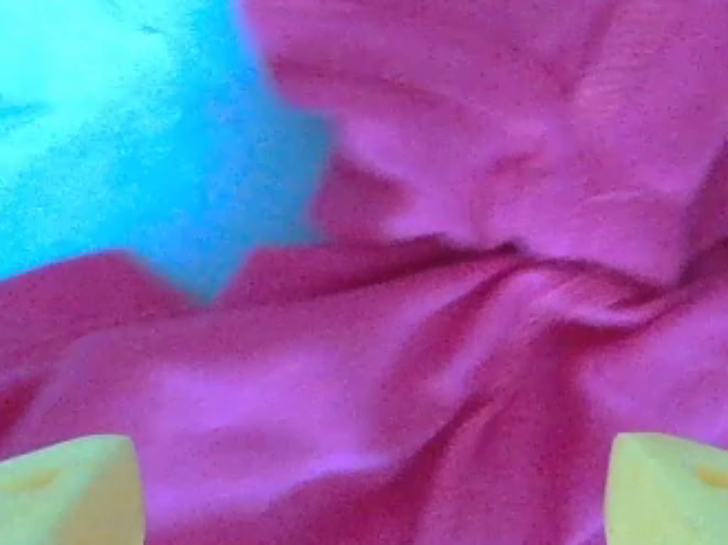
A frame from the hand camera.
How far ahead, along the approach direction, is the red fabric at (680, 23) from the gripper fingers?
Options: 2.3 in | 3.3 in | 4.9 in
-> 3.3 in
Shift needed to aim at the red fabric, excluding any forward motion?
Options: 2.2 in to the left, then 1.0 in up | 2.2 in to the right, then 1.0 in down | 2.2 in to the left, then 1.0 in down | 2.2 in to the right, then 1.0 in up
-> 2.2 in to the right, then 1.0 in up
